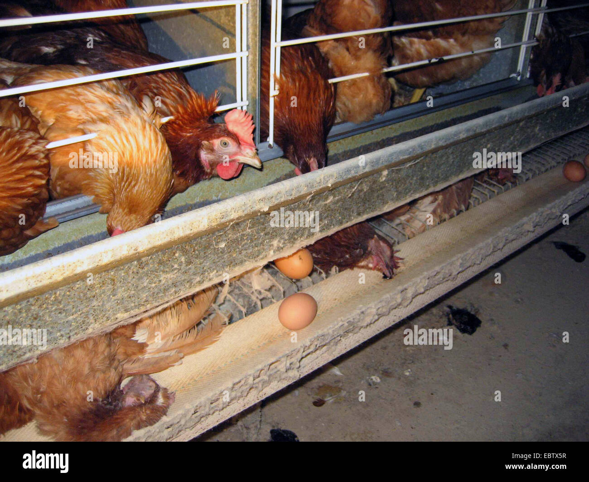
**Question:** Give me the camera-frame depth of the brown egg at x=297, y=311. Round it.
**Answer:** 90 centimetres

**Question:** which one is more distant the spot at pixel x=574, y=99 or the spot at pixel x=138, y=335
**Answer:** The spot at pixel x=574, y=99

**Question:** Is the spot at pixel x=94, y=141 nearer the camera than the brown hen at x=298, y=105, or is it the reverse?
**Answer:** The spot at pixel x=94, y=141

